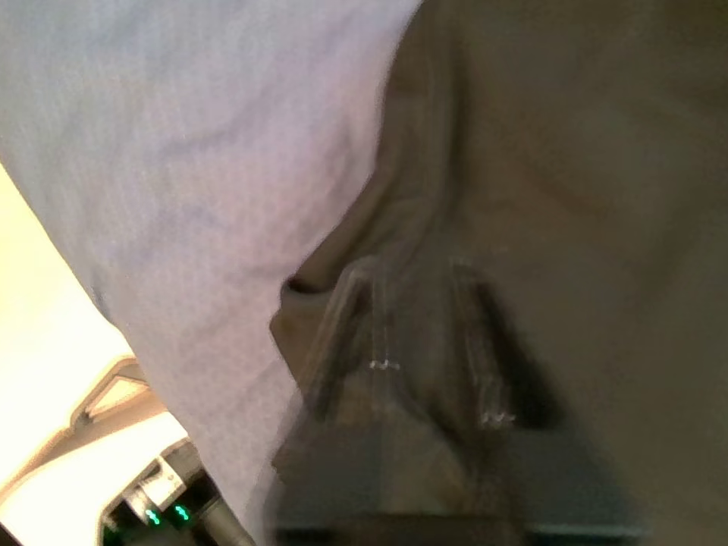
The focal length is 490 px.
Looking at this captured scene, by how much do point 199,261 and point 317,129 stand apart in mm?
79

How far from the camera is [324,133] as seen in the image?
192mm

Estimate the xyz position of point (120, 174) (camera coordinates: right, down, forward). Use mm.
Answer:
(-112, -46, 227)

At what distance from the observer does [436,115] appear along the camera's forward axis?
16.2 cm

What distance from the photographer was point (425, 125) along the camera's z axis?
0.163 m

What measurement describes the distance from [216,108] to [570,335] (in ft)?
0.535

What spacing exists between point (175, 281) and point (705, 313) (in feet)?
0.682

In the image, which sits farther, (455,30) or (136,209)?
(136,209)

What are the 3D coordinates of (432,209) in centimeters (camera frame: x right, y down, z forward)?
(2.3, -2.2, 16.5)

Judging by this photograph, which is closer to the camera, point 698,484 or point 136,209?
point 698,484

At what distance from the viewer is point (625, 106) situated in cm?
14.9

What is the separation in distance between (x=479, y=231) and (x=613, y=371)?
63mm

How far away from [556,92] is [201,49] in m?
0.141

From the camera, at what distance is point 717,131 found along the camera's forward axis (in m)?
0.142

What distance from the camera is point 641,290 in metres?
0.153

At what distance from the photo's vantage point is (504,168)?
164 mm

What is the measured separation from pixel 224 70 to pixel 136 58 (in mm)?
45

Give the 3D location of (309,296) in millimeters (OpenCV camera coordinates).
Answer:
(-20, 8, 178)

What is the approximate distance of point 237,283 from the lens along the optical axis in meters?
0.214

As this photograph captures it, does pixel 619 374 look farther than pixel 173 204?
No

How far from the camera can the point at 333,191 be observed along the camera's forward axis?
0.638 feet
